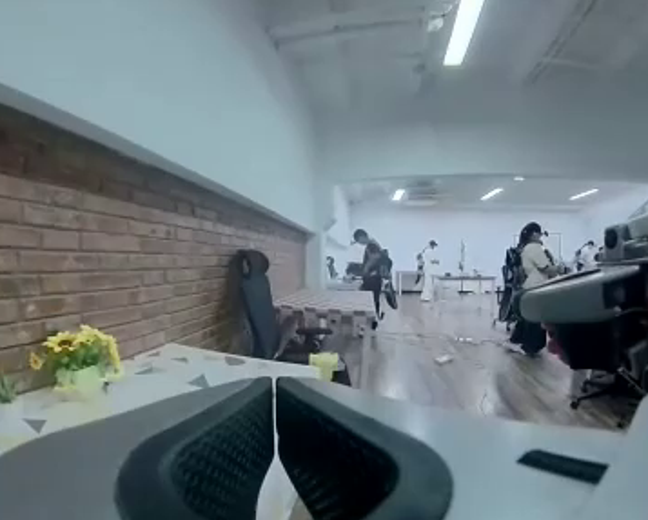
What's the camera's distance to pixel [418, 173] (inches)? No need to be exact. Pixel [418, 173] sits about 123 inches away.
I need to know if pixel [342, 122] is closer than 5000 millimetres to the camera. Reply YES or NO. YES
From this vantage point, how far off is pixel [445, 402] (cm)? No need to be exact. Roughly 205 centimetres from the viewpoint.
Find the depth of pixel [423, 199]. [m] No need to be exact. 4.82 metres, roughly.
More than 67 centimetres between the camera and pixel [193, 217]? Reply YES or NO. YES
